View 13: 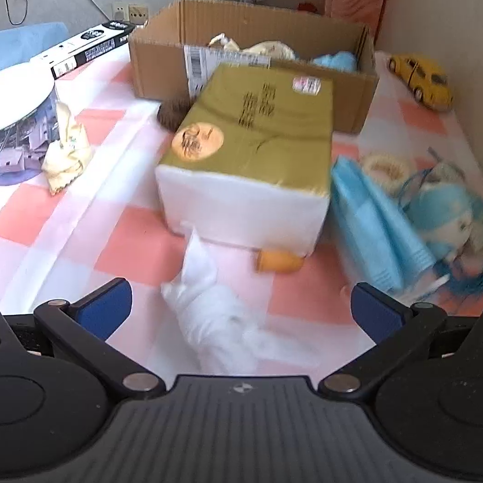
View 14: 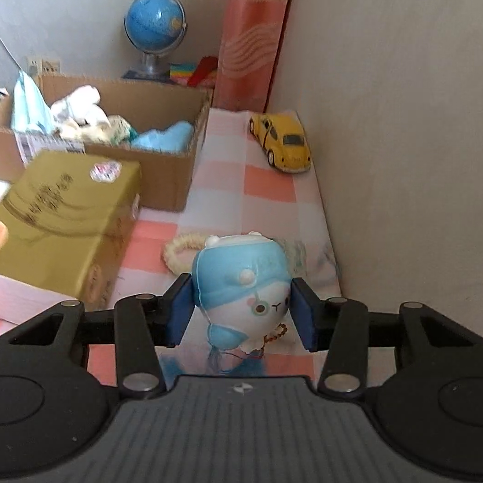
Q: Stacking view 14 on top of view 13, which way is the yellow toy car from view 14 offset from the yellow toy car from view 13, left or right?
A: left
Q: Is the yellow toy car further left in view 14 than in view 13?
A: yes
